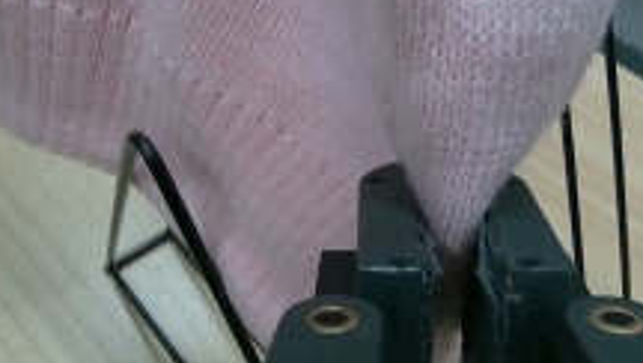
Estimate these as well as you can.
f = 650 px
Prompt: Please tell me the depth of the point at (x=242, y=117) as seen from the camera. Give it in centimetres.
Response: 14.2 centimetres

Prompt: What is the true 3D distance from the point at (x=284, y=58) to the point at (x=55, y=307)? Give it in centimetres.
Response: 22.5 centimetres

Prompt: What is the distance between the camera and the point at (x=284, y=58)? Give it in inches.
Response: 4.9 inches

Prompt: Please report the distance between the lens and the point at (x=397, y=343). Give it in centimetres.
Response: 7.7 centimetres

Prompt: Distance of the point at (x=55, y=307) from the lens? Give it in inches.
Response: 11.9 inches

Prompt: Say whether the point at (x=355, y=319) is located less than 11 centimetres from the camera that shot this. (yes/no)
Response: yes

